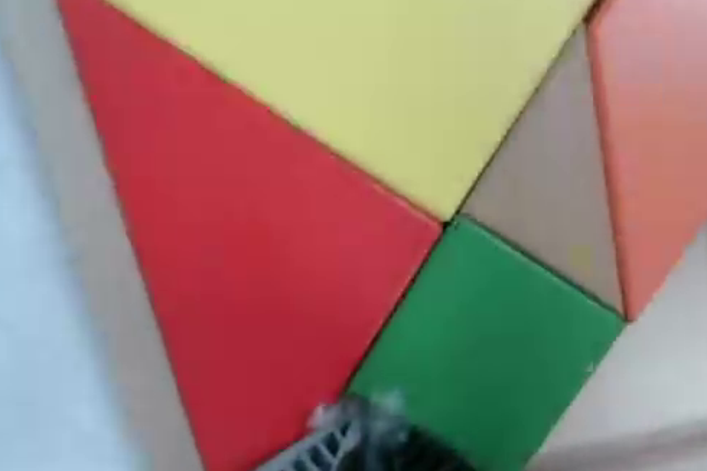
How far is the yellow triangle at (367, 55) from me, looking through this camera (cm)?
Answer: 9.6cm
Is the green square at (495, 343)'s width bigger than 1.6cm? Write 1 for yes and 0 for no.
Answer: 1
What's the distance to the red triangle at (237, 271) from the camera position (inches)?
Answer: 4.0in
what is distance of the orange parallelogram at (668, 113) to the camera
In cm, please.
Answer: 10.1cm
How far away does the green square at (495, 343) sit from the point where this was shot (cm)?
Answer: 10.7cm
